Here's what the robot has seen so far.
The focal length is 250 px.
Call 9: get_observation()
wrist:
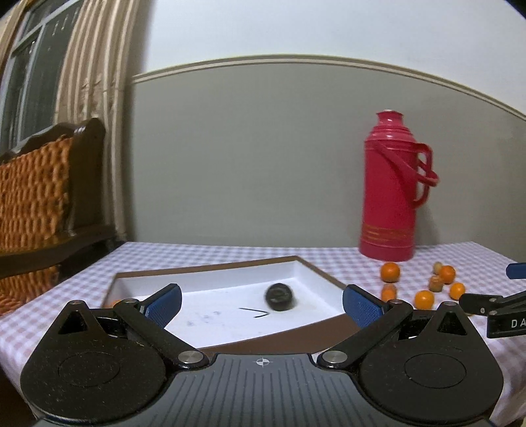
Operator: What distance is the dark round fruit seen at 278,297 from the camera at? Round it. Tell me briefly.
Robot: Somewhere near 0.34 m.
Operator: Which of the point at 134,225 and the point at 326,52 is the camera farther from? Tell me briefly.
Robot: The point at 134,225, by depth.
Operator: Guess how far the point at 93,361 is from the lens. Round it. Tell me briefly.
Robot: Roughly 0.05 m from the viewpoint.
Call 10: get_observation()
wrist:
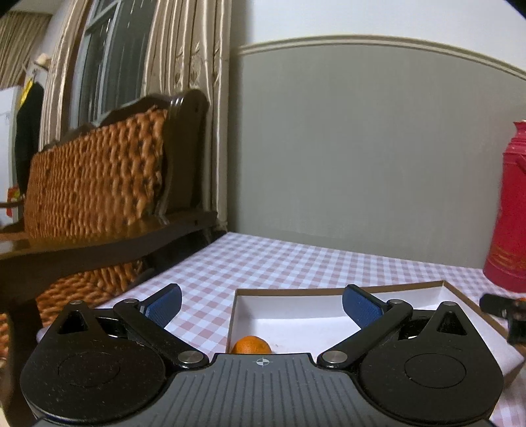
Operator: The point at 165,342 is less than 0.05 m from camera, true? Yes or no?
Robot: No.
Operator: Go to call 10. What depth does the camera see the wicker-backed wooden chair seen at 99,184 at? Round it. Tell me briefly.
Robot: 0.63 m from the camera.
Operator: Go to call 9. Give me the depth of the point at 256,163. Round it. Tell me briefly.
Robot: Its depth is about 0.66 m.
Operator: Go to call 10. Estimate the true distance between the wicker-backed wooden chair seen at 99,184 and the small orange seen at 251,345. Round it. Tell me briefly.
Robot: I'd say 0.70 m.
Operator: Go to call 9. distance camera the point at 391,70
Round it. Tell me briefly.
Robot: Around 0.57 m.
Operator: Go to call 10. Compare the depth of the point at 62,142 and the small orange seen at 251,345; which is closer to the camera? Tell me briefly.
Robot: The small orange seen at 251,345.
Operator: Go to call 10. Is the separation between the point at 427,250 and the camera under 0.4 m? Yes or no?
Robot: No.
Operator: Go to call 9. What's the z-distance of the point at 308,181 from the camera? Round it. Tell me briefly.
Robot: Its depth is about 0.66 m.
